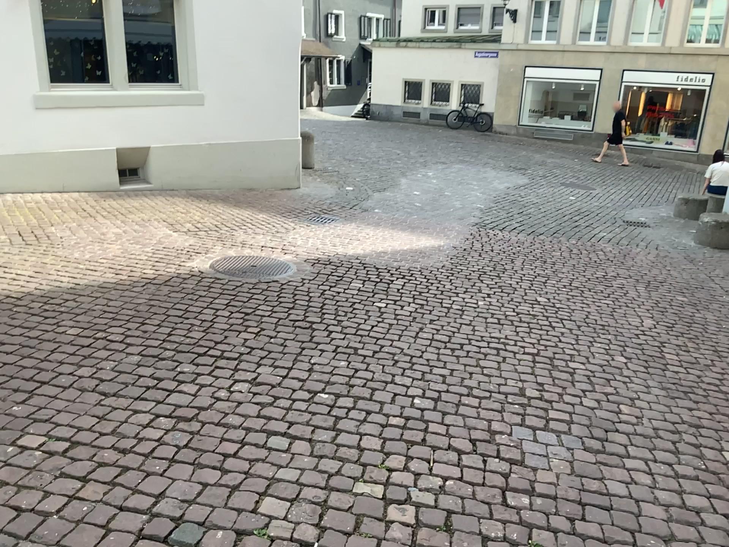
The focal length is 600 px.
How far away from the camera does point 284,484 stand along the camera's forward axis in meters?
2.27

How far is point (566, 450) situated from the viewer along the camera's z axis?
8.78ft

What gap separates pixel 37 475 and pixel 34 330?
4.81 feet

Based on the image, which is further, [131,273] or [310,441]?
[131,273]

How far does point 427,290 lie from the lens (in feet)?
15.8

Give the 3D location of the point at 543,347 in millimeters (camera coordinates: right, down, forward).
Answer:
(1176, 468, 3836)

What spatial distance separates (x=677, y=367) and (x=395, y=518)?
2.48 metres

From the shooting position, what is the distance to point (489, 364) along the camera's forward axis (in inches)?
138

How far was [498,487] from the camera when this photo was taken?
2371 millimetres

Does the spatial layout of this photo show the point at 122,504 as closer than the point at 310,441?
Yes

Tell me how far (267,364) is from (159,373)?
1.82 ft

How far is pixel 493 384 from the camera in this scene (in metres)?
3.25

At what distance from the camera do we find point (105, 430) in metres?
2.50

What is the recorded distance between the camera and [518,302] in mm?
4715

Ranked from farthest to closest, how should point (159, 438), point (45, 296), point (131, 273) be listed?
point (131, 273) → point (45, 296) → point (159, 438)

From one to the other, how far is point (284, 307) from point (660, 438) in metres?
2.39

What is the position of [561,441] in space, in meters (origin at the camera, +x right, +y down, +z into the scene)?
(0.92, 0.76, 2.74)

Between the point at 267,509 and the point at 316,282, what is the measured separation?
2.79 m

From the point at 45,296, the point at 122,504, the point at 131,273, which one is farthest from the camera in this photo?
the point at 131,273

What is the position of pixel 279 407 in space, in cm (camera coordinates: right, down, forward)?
(-37, 62, 283)

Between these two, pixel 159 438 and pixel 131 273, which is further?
pixel 131 273

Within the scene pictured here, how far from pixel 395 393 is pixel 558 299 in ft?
7.72

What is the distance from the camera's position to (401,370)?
3.32 m
